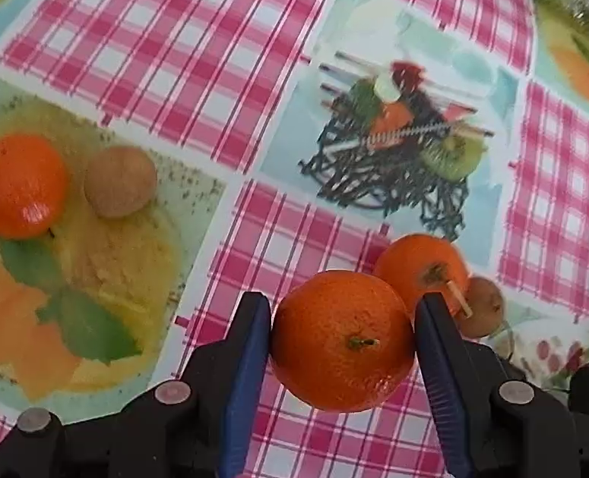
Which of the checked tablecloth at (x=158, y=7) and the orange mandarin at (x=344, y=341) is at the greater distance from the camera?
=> My answer is the checked tablecloth.
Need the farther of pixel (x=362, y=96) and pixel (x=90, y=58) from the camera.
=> My answer is pixel (x=362, y=96).
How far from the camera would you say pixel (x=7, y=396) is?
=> I'd estimate 14.4 cm.
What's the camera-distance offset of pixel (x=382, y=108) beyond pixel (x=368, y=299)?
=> I'd say 9.1 cm.
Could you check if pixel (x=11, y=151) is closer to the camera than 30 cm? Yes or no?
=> yes
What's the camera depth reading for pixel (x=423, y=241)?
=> Maybe 17.1 cm.
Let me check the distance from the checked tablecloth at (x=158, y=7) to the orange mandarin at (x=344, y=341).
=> They're about 16.6 cm apart.
